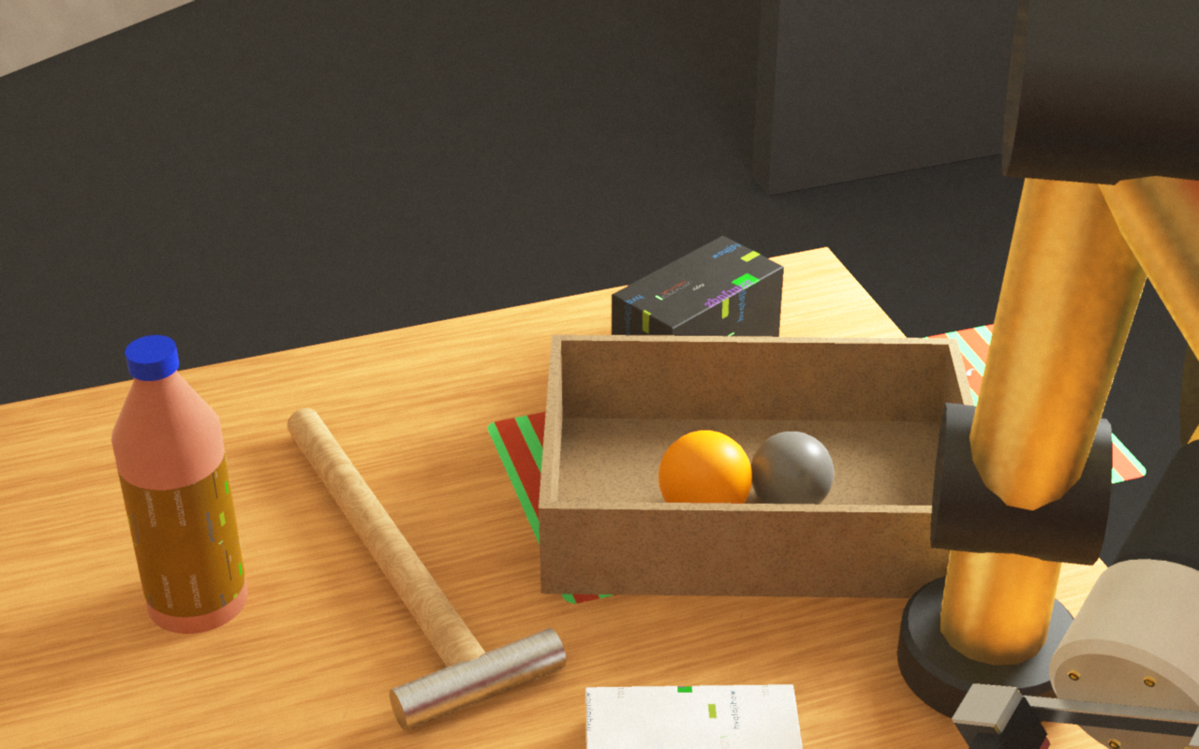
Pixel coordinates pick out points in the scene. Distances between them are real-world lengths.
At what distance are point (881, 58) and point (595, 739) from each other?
2372mm

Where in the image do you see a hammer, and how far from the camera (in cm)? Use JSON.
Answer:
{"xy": [422, 597], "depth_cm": 112.2}

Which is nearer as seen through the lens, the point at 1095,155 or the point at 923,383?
the point at 1095,155

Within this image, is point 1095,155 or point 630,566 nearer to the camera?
point 1095,155

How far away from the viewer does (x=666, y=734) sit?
102.0cm

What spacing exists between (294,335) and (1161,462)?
141.2 cm

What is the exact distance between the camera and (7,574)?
117.8 cm

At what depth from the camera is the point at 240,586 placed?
1140 millimetres

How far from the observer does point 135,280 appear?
3.04 m

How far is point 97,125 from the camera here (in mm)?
3522

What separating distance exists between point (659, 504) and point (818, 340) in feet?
0.74

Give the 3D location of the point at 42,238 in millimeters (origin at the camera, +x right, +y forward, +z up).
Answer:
(-1023, 3162, 250)

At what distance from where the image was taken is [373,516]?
118.8 cm

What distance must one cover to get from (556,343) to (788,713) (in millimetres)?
359

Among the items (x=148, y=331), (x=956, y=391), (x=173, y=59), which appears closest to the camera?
(x=956, y=391)

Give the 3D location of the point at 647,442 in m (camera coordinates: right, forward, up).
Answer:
(0.036, 1.290, -0.051)

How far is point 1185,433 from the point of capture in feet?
2.69

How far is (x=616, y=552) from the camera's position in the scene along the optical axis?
113.8 centimetres

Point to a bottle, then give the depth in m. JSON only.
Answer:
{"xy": [177, 495], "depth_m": 1.064}
